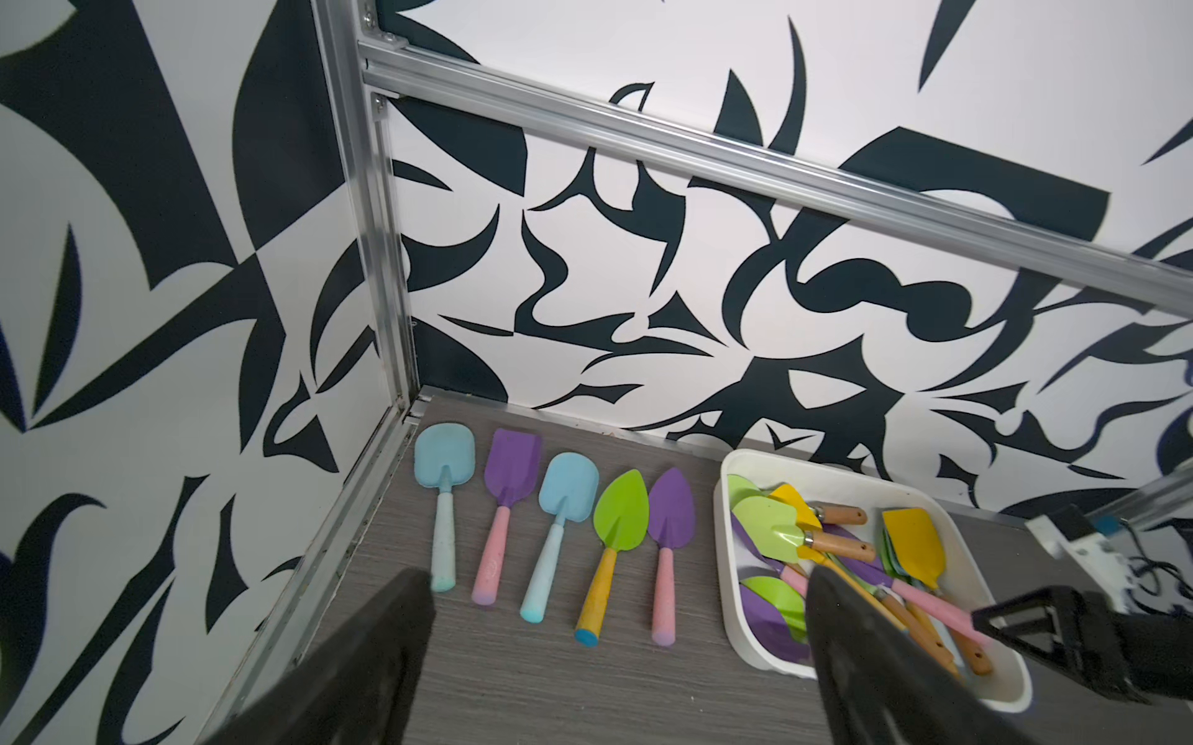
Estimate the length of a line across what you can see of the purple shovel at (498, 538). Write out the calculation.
Physical size ≈ 20.2 cm
Opposite edges: (487, 604), (518, 432)
Apparent size = √((518 - 487)² + (604 - 432)²) = 175 px
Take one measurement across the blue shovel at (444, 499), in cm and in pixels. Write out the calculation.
Physical size ≈ 19.3 cm
Opposite edges: (444, 423), (444, 591)
Apparent size = 591 - 423 = 168 px
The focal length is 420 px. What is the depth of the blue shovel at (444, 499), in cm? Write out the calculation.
Distance = focal length · physical size / apparent size = 420 · 19.3 / 168 = 48.2 cm
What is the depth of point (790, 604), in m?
0.51
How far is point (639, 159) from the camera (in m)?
0.41
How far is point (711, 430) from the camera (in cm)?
67.9
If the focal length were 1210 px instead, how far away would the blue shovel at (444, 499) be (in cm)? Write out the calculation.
Distance = focal length · physical size / apparent size = 1210 · 19.3 / 168 = 139.0 cm
